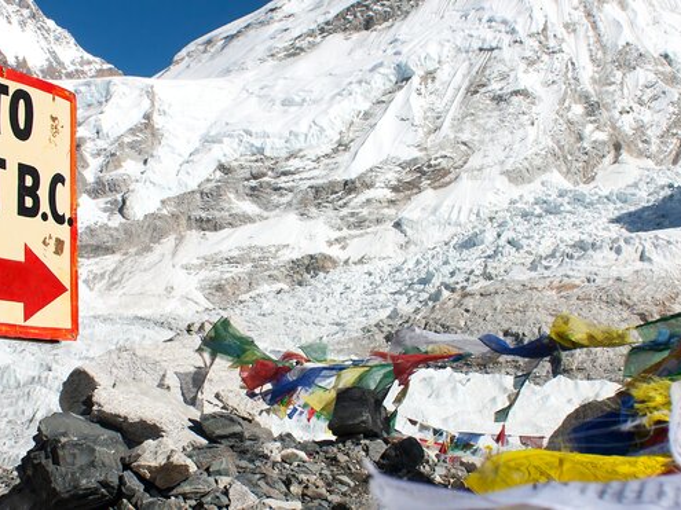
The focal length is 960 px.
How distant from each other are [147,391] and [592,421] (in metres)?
5.06

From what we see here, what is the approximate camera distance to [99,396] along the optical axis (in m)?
6.81

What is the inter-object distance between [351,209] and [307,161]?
4.69 meters

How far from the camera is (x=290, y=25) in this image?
6302cm

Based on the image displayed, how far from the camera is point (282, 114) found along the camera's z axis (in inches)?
1869

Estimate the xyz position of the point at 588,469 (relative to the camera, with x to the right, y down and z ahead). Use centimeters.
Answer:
(66, 57, 250)

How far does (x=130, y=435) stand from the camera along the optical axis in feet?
21.6

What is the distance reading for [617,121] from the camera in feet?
152

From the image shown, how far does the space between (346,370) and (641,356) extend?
180 centimetres

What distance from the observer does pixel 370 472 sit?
68.6 inches

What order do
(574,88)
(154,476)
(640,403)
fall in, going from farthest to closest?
(574,88)
(154,476)
(640,403)

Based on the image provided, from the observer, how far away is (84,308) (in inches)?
1188

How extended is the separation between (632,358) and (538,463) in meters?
2.91

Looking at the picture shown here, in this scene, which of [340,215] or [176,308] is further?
[340,215]

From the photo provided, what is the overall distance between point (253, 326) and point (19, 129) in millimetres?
21667

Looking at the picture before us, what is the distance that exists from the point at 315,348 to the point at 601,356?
6955mm

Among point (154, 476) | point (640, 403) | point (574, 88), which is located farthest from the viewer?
point (574, 88)

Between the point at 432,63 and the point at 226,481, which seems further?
the point at 432,63

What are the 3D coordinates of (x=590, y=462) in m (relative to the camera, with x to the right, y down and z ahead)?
(0.67, 0.56, 2.53)

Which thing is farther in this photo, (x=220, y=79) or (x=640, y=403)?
(x=220, y=79)

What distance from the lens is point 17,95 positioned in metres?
2.78

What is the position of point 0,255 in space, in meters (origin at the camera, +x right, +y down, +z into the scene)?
(-0.92, 0.00, 2.66)

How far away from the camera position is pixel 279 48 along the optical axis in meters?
58.1
